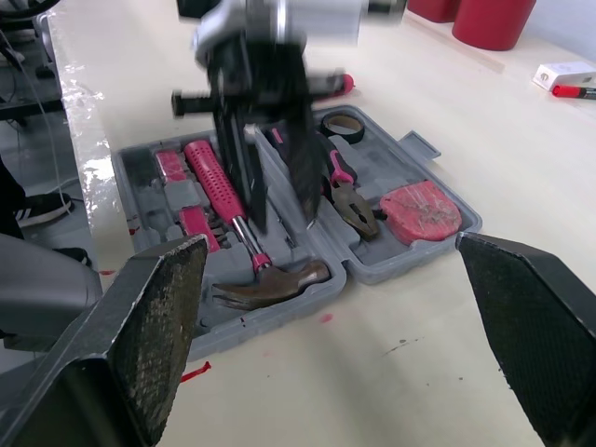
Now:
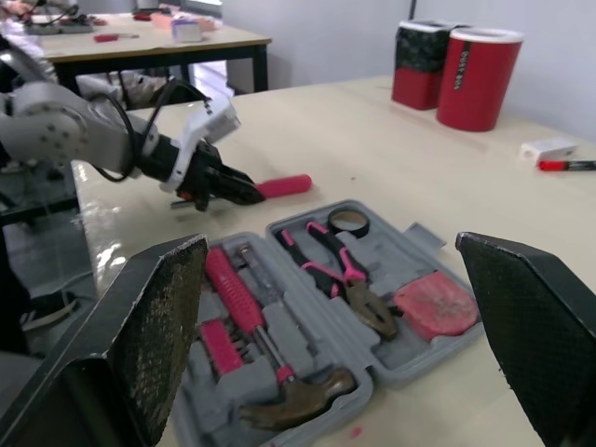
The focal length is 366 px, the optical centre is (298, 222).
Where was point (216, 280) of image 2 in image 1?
[200, 171]
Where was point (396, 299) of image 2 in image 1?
[381, 203]
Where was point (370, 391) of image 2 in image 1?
[343, 282]
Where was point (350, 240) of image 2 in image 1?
[342, 144]
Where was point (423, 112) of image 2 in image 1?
[439, 24]
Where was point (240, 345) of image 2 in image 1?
[219, 232]
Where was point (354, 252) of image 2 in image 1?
[345, 156]
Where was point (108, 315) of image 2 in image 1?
on the gripper
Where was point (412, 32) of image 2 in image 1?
out of view
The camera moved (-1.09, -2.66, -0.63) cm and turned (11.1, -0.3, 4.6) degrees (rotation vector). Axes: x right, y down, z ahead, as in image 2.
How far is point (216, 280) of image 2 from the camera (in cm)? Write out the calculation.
Match in image 1: (200, 171)
Lens distortion: small
Without the rotation = (200, 171) rotated by (-11.1, 0.3, -4.6) degrees = (202, 250)
Disparity in y = 250 - 280 = -30 px
Pixels from centre = 250 - 222 = 28 px
Depth = (focal length × move down - pixels from centre × move ahead) / disparity = (366 × (-2.66) - 28 × (-0.63)) / (-30) = (-973.56 - (-17.64)) / (-30) = -955.92 / (-30) = 31.9 cm
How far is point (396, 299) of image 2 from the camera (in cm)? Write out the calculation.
Match in image 1: (381, 203)
Lens distortion: small
Without the rotation = (381, 203) rotated by (-11.1, 0.3, -4.6) degrees = (385, 267)
Disparity in y = 267 - 299 = -32 px
Pixels from centre = 267 - 222 = 45 px
Depth = (focal length × move down - pixels from centre × move ahead) / disparity = (366 × (-2.66) - 45 × (-0.63)) / (-32) = (-973.56 - (-28.35)) / (-32) = -945.21 / (-32) = 29.5 cm
